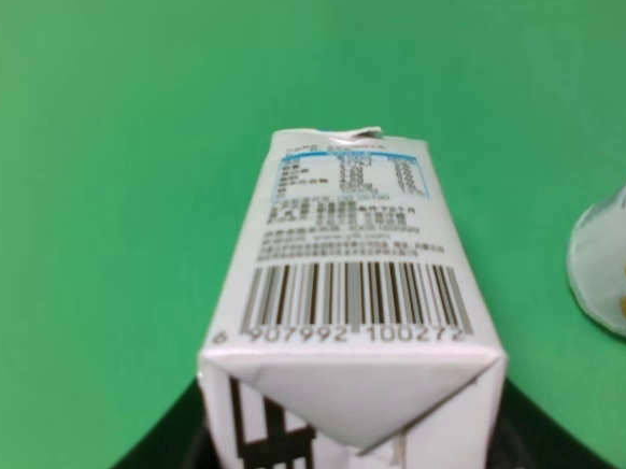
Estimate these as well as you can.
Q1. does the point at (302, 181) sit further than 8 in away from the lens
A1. No.

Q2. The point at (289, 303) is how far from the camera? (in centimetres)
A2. The point at (289, 303) sits about 8 cm away.

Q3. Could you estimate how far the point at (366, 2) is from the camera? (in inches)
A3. I'd say 9 in.

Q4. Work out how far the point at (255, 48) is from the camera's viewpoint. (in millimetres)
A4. Close to 230 mm.

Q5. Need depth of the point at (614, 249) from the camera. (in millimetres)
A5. I'd estimate 149 mm.

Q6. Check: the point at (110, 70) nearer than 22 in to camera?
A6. Yes.

